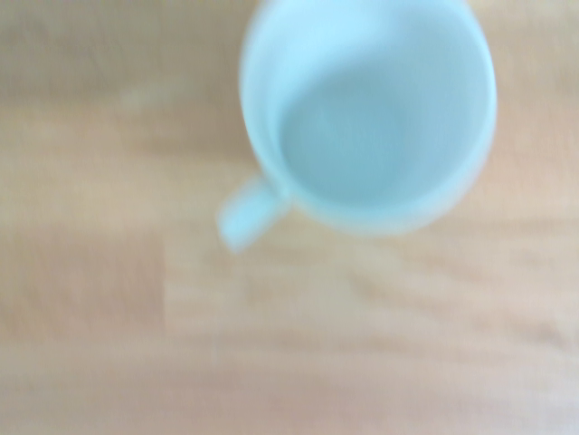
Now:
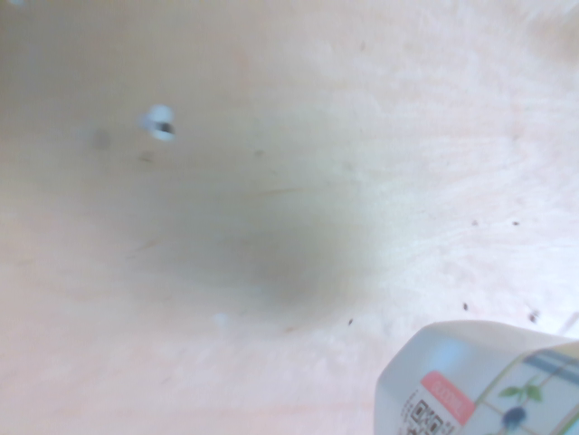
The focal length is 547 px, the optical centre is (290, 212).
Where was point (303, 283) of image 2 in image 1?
out of view
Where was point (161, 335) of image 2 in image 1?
out of view
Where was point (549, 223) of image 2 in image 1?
out of view
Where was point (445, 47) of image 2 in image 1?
out of view
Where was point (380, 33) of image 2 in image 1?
out of view
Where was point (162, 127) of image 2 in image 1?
out of view
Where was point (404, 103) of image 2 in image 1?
out of view
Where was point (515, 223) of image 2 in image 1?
out of view
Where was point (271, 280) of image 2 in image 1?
out of view
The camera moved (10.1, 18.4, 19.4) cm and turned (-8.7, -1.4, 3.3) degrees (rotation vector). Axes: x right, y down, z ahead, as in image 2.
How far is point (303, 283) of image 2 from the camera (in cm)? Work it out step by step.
Match in image 1: out of view, so can't triangulate
Depth ≈ 23.8 cm
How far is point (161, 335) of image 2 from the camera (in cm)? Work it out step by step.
Match in image 1: out of view, so can't triangulate
Depth ≈ 23.3 cm
